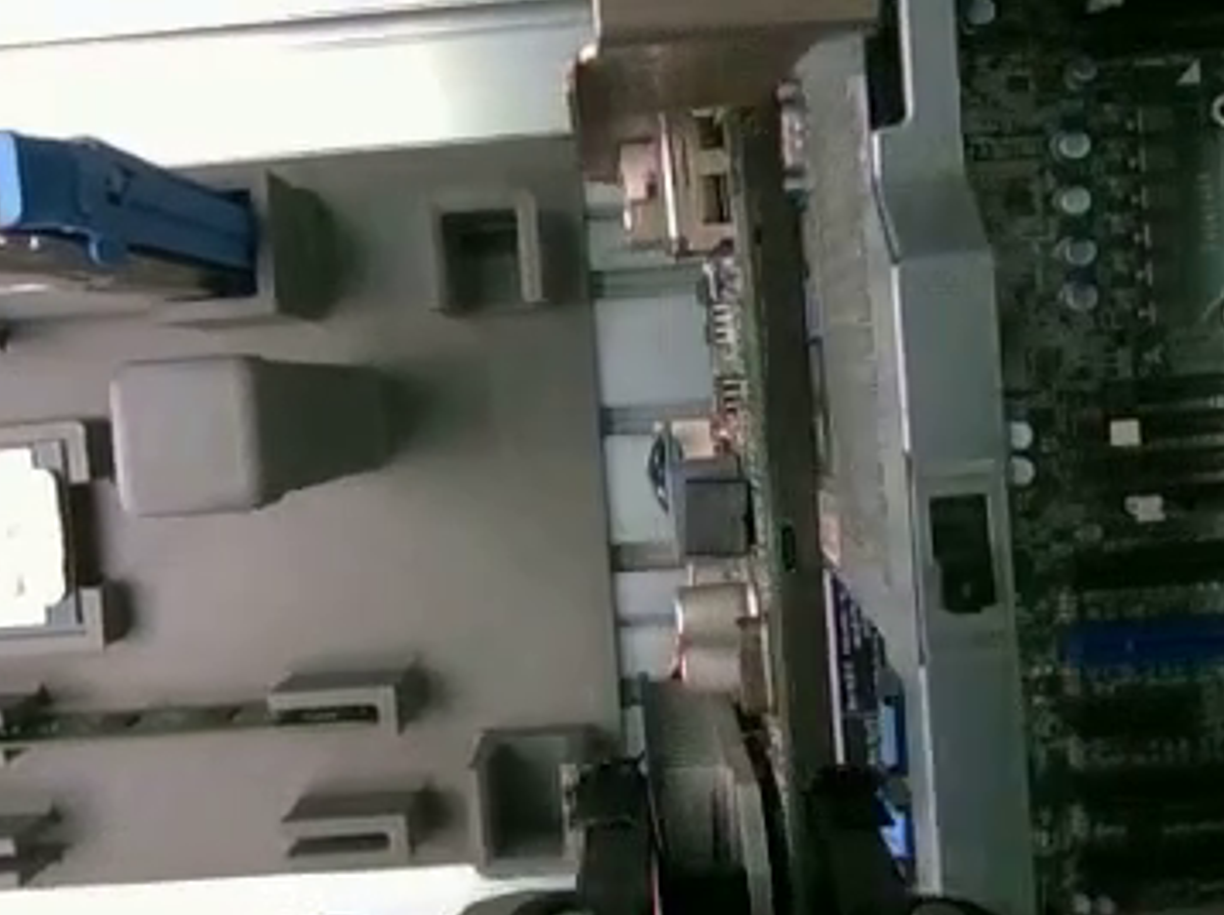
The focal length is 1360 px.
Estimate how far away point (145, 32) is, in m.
0.39
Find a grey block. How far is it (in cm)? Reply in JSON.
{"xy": [221, 433], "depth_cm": 24.5}
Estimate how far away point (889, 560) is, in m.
0.24
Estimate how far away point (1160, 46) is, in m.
0.36
